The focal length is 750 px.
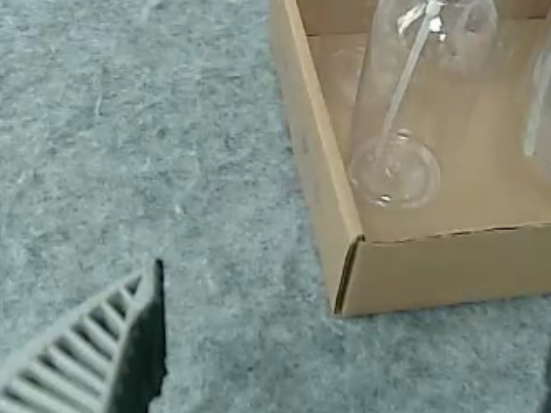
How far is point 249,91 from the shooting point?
0.383 metres

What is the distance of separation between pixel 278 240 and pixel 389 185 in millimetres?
55

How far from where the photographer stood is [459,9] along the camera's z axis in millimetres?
249

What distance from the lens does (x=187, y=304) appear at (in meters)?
0.307

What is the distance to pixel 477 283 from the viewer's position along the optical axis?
29.4 cm

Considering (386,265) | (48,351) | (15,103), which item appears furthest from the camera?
(15,103)

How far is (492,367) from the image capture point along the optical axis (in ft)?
0.954

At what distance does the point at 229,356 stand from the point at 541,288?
0.417 ft

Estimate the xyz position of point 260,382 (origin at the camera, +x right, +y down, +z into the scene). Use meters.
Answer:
(-0.006, 0.067, 0.288)

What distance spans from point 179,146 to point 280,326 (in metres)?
0.107

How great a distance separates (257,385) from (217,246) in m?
0.065

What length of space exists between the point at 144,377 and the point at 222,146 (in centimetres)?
25.5

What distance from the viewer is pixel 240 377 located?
0.948 feet

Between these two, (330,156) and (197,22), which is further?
(197,22)

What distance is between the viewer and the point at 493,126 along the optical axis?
14.49 inches

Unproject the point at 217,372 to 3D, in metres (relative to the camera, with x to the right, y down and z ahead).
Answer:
(-0.022, 0.064, 0.290)

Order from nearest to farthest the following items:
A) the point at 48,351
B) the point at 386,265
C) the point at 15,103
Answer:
the point at 48,351, the point at 386,265, the point at 15,103

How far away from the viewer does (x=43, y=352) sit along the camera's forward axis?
100mm

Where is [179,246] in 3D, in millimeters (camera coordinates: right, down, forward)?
(-42, 18, 324)

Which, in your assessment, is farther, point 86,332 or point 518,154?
point 518,154

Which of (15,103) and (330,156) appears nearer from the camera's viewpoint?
(330,156)

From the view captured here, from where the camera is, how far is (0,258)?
0.325 m

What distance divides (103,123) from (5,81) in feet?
0.210
